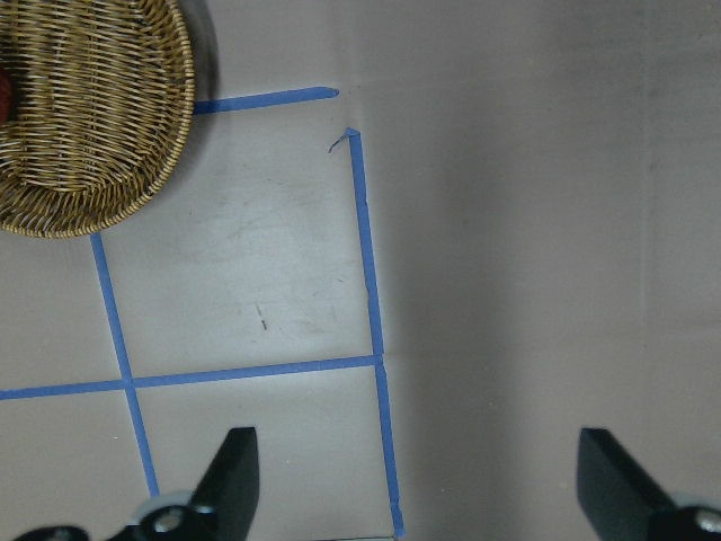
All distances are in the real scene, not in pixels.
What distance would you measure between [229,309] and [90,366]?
0.479 feet

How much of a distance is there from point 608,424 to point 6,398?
0.57 metres

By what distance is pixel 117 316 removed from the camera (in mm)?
475

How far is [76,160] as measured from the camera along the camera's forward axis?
1.440ft

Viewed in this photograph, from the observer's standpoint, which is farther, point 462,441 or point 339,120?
point 462,441

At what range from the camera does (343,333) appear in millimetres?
473

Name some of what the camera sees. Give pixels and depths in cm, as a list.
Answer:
- basket (91, 125): 43.1 cm

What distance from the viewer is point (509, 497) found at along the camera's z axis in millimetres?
508

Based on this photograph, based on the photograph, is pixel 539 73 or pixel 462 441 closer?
pixel 539 73

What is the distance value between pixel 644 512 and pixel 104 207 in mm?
438

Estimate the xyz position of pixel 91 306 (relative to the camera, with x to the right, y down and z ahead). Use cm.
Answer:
(-24.9, 3.3, 47.3)

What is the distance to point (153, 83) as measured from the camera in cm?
41.9

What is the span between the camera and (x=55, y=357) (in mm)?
486

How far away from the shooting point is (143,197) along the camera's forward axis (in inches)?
16.47

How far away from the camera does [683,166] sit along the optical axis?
43.4cm

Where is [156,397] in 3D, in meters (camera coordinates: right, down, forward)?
(-0.198, 0.121, 0.492)

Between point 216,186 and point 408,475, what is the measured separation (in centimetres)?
32.4

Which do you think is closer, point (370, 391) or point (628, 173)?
point (628, 173)
